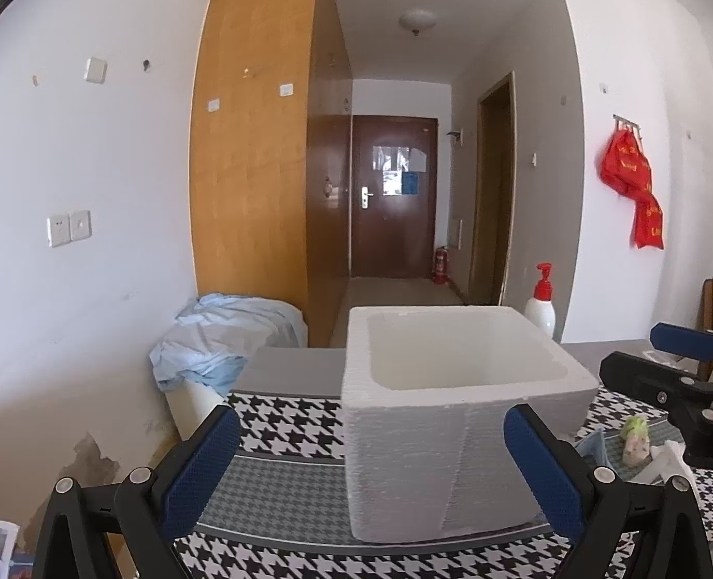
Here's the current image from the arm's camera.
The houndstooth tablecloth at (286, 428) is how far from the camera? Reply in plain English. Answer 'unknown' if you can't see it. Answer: The houndstooth tablecloth at (286, 428) sits 36.5 centimeters from the camera.
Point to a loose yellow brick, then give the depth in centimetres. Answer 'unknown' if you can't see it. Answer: unknown
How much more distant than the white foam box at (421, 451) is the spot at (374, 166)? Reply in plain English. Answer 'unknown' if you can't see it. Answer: In this image, the spot at (374, 166) is behind the white foam box at (421, 451) by roughly 340.6 centimeters.
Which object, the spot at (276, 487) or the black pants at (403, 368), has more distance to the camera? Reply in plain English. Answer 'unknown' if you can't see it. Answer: unknown
